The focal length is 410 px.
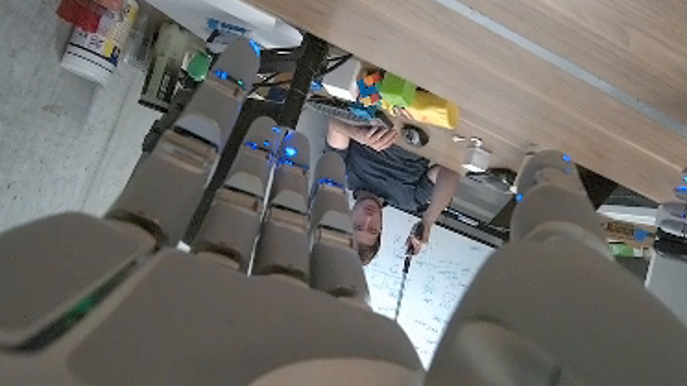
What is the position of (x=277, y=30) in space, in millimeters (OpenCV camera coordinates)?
(-130, -302, 819)

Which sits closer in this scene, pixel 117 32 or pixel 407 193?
pixel 117 32

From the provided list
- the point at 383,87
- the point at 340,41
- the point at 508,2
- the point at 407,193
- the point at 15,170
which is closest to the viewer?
the point at 508,2

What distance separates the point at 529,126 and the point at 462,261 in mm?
1711

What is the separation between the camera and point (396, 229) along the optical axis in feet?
7.266

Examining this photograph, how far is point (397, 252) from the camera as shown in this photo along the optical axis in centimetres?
223.4

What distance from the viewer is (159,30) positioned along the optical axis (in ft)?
3.722

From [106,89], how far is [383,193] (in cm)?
110.9

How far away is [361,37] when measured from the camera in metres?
0.625

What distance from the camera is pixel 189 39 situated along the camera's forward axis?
1.145m

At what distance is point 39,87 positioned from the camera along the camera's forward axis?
973mm

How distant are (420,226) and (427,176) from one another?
200mm

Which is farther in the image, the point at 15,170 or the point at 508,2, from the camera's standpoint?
the point at 15,170

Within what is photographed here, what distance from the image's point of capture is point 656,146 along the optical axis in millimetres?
601

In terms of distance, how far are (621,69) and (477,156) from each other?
67.2 centimetres

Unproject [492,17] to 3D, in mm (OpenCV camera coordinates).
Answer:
(169, -183, 449)

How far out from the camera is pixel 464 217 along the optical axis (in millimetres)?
2317

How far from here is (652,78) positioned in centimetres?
44.5

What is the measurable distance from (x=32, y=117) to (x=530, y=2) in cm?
107.9

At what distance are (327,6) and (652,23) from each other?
0.383 metres

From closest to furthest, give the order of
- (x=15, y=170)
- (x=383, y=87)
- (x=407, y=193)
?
(x=383, y=87)
(x=15, y=170)
(x=407, y=193)

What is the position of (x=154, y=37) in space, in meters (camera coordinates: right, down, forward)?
(-0.534, -0.408, 1.177)
